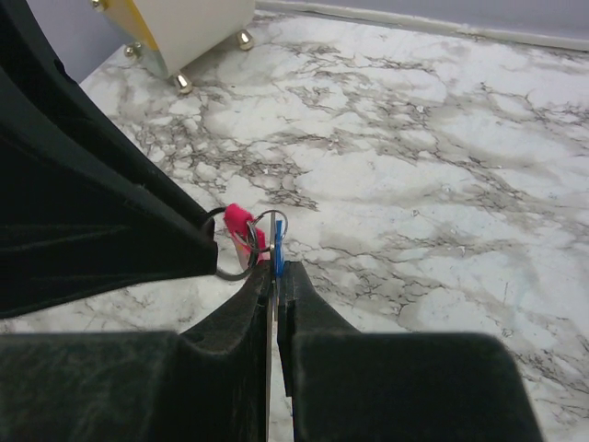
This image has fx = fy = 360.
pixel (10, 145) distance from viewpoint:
9.2 centimeters
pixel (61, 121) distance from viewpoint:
11.5 centimeters
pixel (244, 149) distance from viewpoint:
47.7 centimeters
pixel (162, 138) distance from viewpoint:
52.6 centimeters
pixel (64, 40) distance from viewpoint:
65.4 centimeters
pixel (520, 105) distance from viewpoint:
41.5 centimeters
